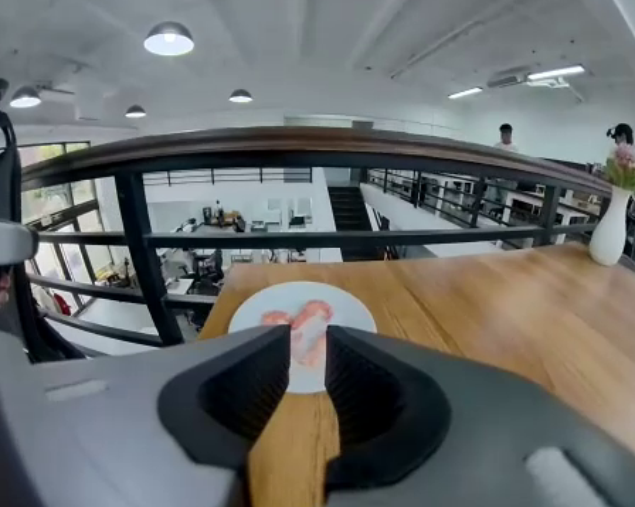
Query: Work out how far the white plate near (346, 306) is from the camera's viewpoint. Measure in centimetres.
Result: 25.7 cm.
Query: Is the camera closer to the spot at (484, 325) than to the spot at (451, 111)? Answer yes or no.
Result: Yes.
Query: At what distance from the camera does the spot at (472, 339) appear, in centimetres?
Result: 21.6 cm.
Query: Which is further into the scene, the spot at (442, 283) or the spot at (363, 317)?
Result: The spot at (442, 283).
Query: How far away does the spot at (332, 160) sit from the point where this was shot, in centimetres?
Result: 39.0 cm.
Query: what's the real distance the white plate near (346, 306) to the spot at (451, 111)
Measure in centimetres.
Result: 691.4 cm.
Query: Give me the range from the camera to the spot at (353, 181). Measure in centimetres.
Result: 606.3 cm.
